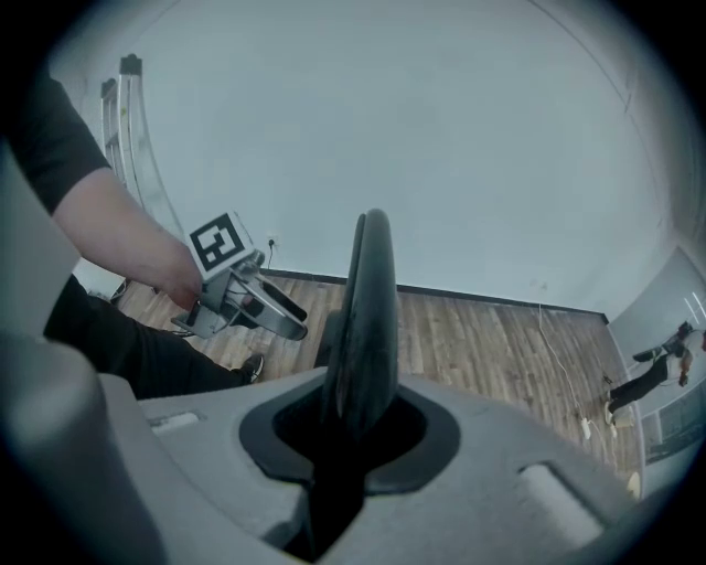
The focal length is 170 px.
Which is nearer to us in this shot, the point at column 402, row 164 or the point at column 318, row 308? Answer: the point at column 402, row 164
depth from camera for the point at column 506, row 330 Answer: 1.162 meters
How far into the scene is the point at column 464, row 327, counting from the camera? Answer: 1.163 meters
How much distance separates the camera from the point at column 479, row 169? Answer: 0.628 meters
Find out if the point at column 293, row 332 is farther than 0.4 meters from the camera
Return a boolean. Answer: false
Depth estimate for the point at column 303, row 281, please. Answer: 1.281 meters
